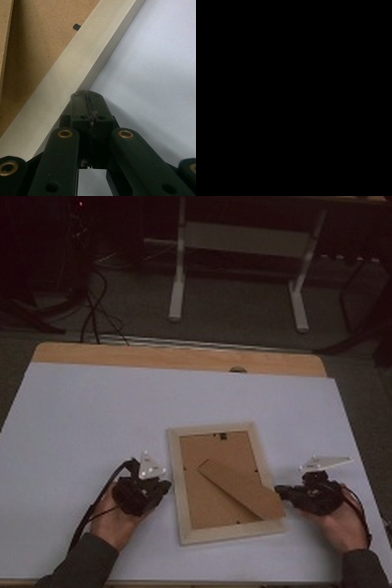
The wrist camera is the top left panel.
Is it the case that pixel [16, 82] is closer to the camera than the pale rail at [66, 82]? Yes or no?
No.

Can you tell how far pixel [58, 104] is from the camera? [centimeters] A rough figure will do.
The camera is 11 cm from pixel [58, 104].

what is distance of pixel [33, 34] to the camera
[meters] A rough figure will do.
About 0.17 m.

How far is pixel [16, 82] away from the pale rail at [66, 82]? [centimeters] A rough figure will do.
Best guess: 6 cm.

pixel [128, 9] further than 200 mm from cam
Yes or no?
No.

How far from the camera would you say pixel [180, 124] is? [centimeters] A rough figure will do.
Around 12 cm.

